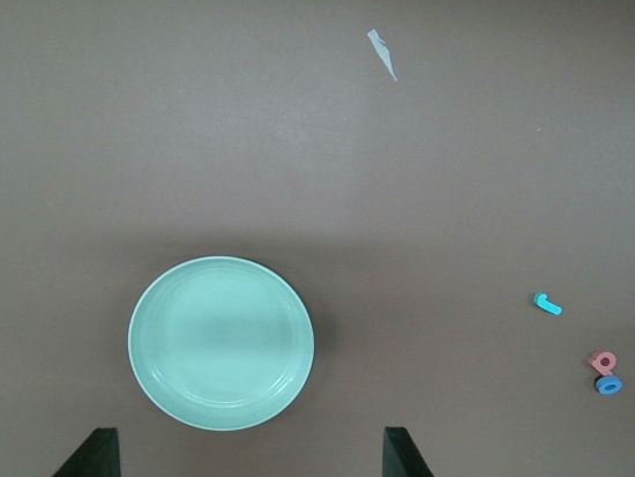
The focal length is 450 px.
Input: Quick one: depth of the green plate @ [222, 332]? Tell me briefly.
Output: It's roughly 0.50 metres from the lens.
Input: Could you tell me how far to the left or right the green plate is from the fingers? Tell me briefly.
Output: 0.06 metres left, more or less.
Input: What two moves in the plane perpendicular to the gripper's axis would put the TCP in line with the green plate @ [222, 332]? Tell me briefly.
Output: The gripper should go 0.06 metres left and 0.04 metres down.
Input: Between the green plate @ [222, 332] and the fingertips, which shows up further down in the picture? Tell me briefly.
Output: The fingertips are further down in the picture.
